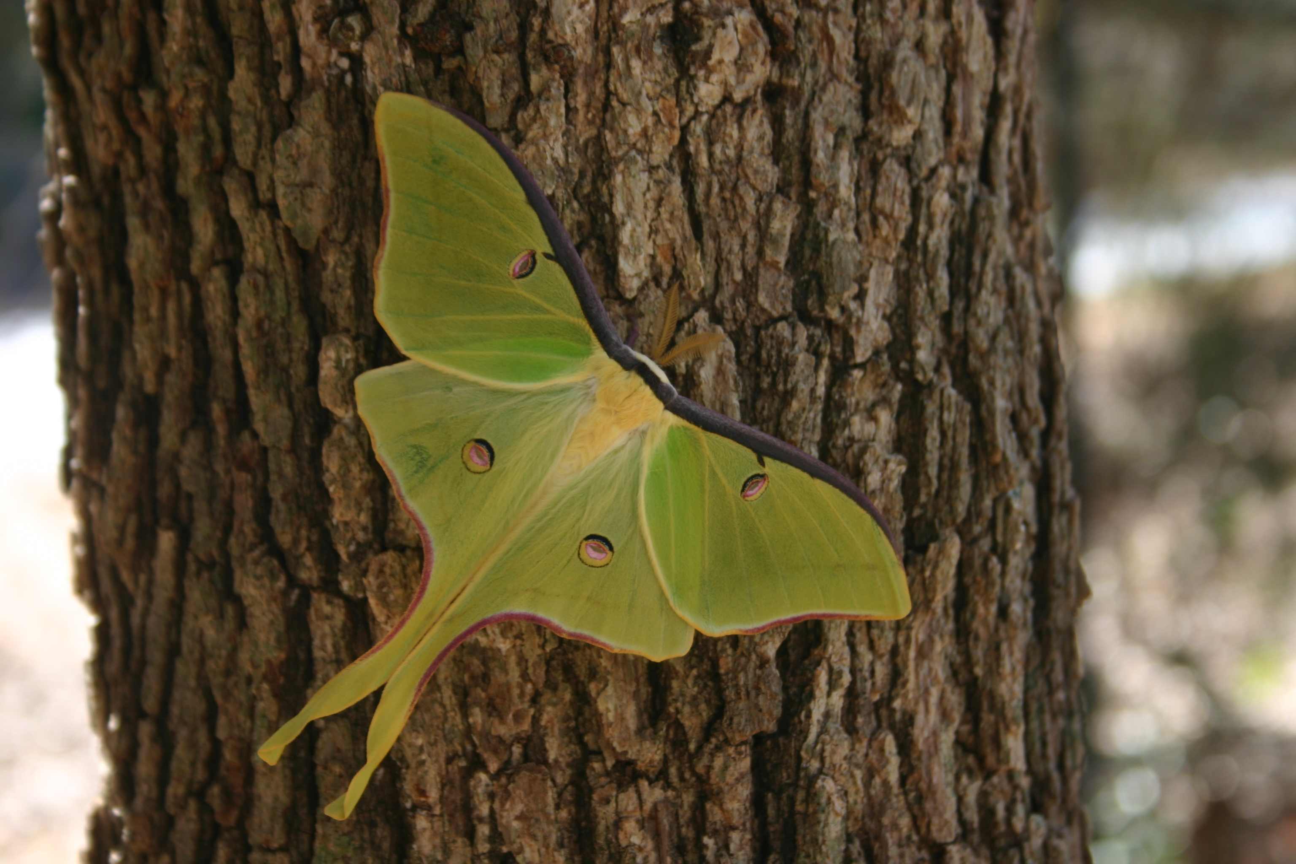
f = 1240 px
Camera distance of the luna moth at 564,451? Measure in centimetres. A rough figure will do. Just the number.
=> 18
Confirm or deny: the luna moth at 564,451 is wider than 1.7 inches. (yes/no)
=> yes
